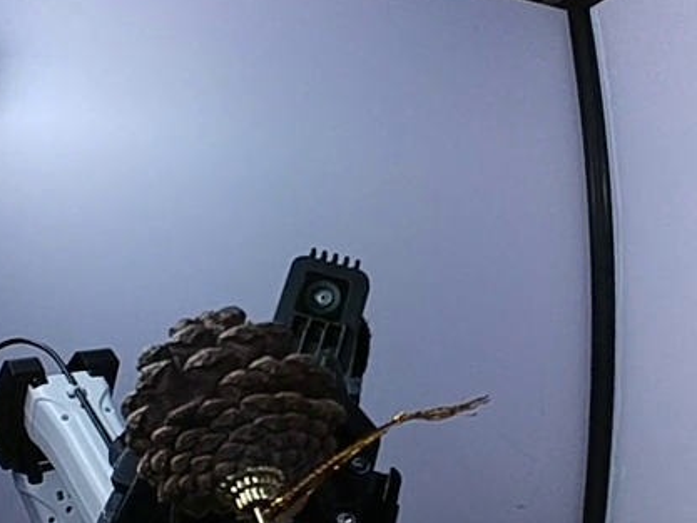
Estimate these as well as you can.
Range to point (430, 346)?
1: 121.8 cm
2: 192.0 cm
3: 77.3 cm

3

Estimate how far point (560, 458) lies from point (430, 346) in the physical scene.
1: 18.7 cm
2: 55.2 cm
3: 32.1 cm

3

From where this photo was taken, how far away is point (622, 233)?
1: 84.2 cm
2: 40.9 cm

1

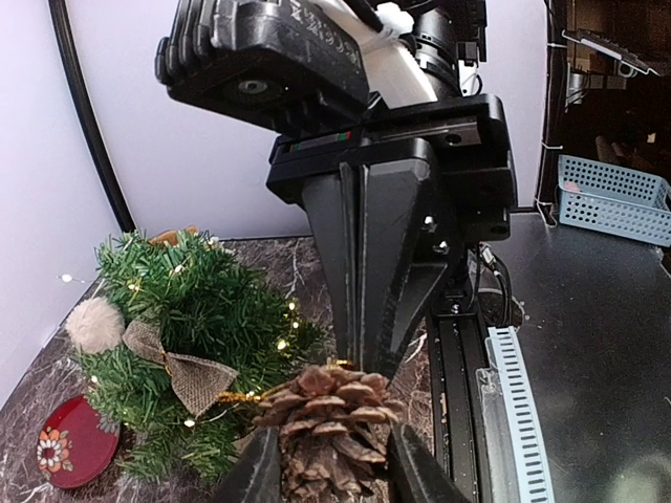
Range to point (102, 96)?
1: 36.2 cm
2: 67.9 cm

2

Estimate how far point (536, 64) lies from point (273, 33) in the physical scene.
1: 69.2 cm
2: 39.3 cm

1

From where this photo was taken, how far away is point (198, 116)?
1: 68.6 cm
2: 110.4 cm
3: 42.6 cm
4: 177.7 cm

1

